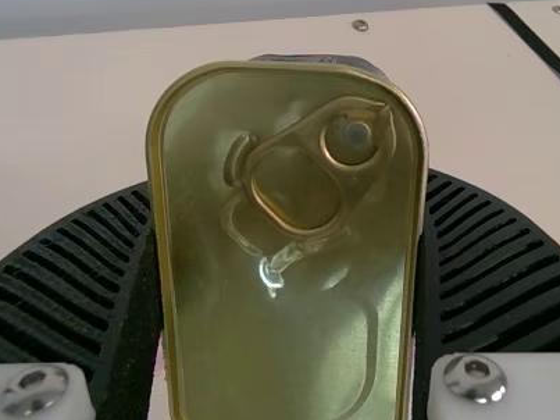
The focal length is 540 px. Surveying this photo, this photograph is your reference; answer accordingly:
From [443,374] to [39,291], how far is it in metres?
0.07

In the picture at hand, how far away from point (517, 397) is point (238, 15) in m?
0.47

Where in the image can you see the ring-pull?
[295,187]

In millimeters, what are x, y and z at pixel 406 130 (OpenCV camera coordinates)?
(23, -15, 98)

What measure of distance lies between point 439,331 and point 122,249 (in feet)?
0.19

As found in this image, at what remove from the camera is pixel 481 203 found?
0.355ft

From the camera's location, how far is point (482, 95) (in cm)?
43.2

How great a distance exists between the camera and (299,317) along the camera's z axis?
112mm

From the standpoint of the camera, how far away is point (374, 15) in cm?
46.9

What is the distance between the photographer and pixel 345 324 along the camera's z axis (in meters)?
0.11

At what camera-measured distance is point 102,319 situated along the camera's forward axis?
0.297ft

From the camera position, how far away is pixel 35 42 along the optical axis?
14.82 inches

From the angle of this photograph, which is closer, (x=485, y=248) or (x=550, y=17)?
(x=485, y=248)

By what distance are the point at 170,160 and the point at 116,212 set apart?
19 millimetres

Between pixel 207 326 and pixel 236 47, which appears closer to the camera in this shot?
pixel 207 326

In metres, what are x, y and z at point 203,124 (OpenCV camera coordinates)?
(-0.014, -0.016, 0.102)

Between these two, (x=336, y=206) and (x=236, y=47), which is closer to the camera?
(x=336, y=206)

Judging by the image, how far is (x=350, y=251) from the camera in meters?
0.11
